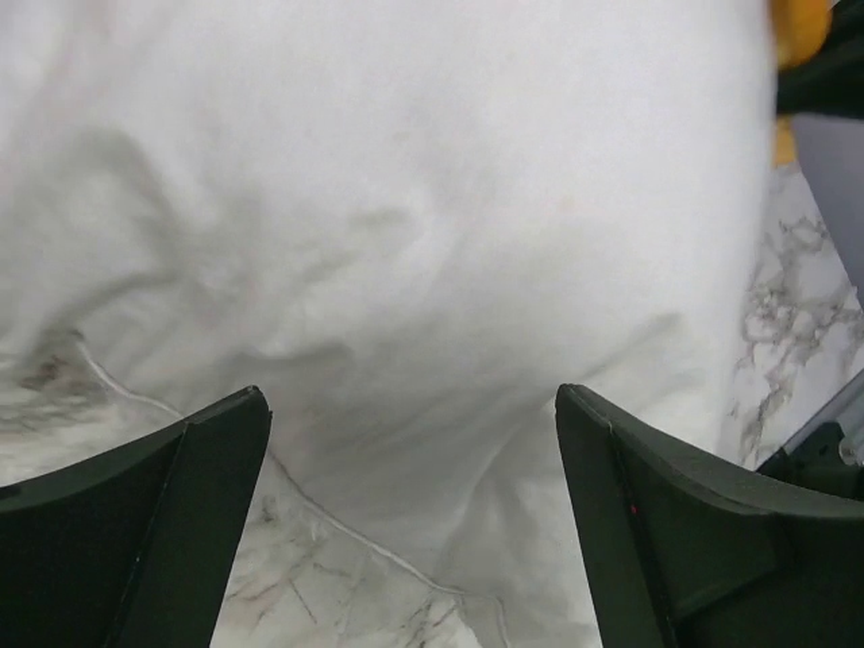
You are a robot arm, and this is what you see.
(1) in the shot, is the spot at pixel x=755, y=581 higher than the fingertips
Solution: no
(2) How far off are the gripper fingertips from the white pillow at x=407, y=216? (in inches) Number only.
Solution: 2.0
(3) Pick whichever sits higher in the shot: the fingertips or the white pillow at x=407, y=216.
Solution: the white pillow at x=407, y=216
